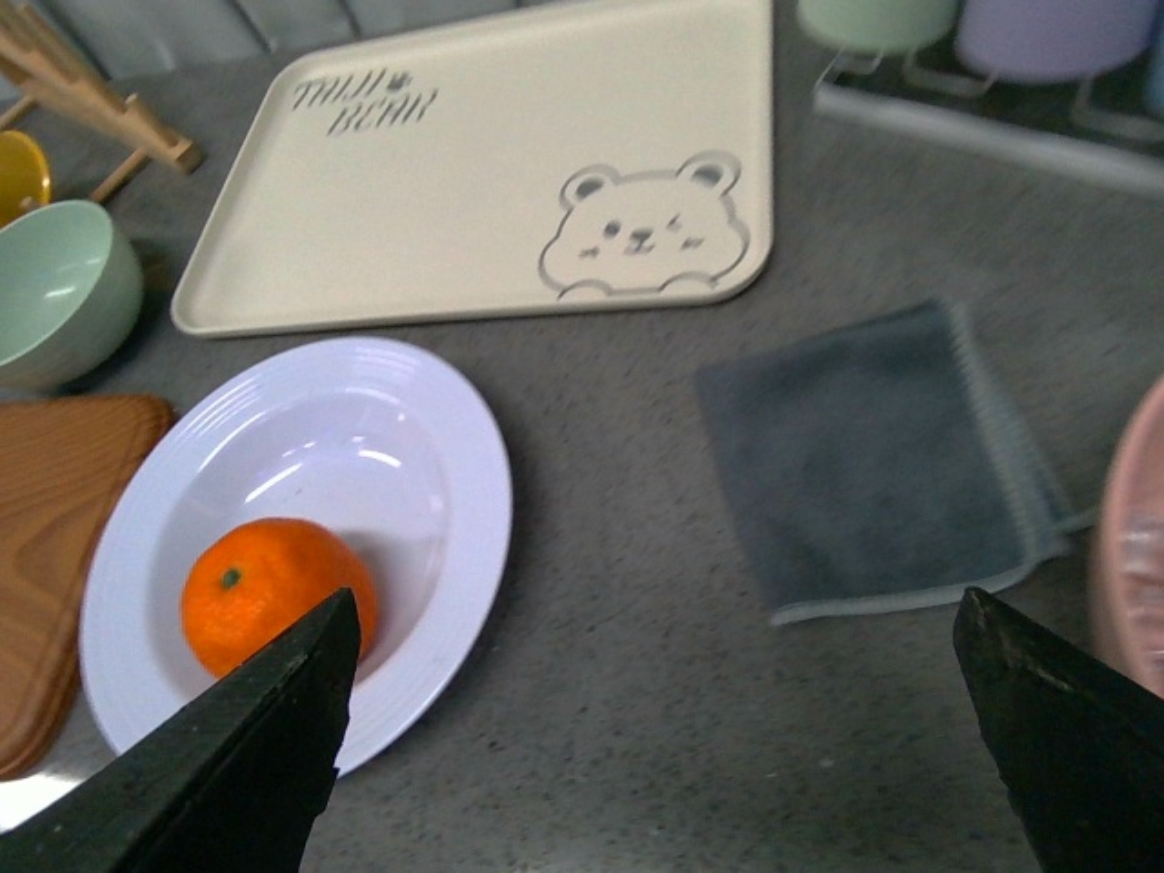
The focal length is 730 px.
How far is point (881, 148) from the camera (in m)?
0.393
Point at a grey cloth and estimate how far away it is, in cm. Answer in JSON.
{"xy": [886, 481], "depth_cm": 29.5}
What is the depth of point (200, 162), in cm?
56.7
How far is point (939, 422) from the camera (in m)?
0.299
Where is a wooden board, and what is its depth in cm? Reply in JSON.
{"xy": [70, 450], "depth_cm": 43.3}
